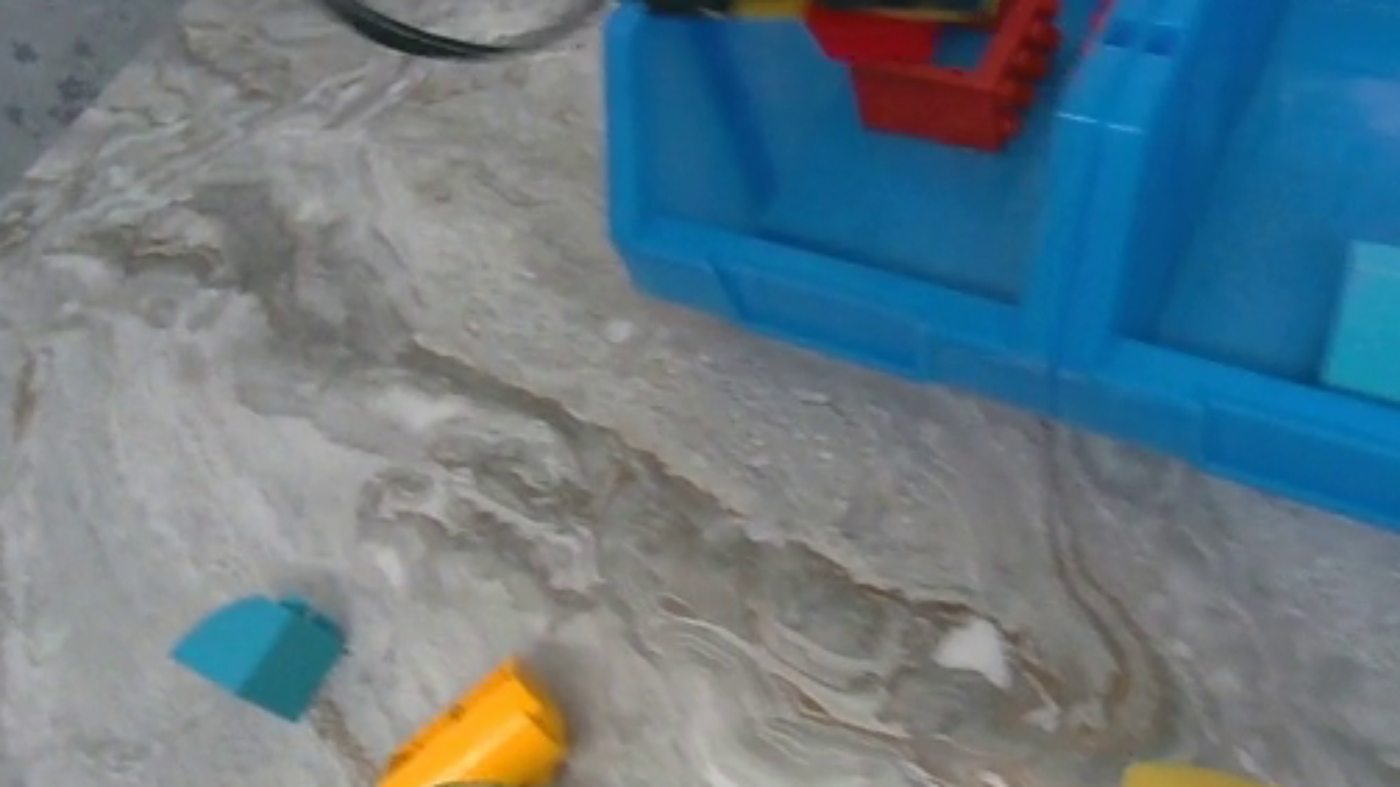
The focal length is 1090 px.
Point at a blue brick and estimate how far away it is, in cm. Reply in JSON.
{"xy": [271, 649], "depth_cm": 33.0}
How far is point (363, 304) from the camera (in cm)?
44.1
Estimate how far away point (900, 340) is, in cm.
32.5
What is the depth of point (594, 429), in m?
0.385
